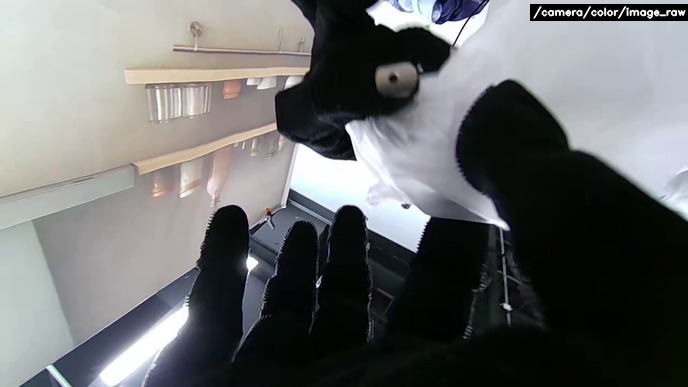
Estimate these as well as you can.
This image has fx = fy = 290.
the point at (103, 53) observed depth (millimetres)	511
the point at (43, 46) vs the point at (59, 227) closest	point at (43, 46)
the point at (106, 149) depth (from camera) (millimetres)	584
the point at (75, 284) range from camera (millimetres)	651
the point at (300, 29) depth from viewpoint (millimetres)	908
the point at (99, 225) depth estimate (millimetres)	641
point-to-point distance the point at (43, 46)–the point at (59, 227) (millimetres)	334
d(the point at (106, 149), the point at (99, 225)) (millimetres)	177
